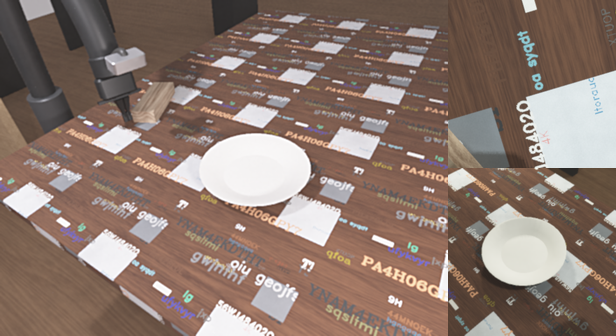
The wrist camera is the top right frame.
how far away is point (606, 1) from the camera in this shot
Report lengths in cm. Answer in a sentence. Point (606, 1) has a depth from the camera of 16 cm.
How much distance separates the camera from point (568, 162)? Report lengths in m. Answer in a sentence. The depth of point (568, 162) is 0.16 m.
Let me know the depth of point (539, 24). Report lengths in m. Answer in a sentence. Measured from the camera, point (539, 24) is 0.15 m away.
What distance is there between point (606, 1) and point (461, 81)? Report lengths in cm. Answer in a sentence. Going straight from point (606, 1) to point (461, 81) covers 11 cm.
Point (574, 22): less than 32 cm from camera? yep
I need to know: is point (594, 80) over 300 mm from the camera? nope
